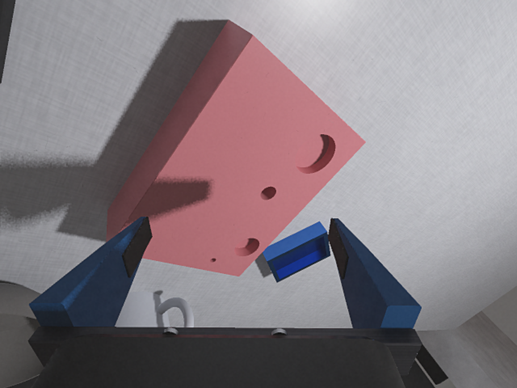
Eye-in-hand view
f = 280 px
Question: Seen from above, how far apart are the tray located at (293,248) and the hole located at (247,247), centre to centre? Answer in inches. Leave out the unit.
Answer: 5

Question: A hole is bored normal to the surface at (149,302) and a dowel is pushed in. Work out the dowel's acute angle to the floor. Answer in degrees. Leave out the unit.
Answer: 1

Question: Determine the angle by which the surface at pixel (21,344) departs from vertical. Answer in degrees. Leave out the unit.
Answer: 39

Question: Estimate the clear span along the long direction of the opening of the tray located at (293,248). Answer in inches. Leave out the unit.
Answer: 3

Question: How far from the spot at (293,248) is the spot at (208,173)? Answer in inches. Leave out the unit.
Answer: 7

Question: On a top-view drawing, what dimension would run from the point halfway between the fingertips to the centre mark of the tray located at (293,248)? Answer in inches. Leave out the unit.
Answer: 8

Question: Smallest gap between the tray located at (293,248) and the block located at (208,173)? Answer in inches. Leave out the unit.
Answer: 2

